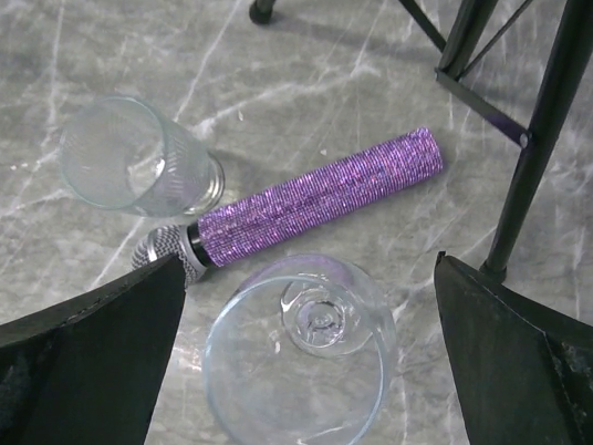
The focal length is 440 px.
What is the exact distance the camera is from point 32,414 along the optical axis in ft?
0.251

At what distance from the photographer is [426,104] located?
1.115ft

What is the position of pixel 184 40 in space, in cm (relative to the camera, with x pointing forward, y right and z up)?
(37.7, -9.7, 15.7)

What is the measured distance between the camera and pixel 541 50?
1.077 feet

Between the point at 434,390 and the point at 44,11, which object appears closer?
the point at 434,390

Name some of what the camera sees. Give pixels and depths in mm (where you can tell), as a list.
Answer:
- clear tumbler (141, 158)
- purple glitter microphone (316, 196): 311 mm

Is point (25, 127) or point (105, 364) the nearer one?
point (105, 364)

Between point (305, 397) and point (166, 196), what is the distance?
18.5 cm

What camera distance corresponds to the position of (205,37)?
374 mm

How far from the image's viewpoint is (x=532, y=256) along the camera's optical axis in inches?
12.56

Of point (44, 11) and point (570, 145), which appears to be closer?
point (570, 145)

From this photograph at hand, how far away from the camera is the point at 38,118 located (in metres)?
0.393

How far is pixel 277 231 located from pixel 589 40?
22.1 cm

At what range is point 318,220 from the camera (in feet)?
1.049

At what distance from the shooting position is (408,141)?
0.308 meters

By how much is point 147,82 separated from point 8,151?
13.9 centimetres

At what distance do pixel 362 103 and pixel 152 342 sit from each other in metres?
0.275

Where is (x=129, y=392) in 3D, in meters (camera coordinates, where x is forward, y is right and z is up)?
(0.112, -0.041, -0.042)
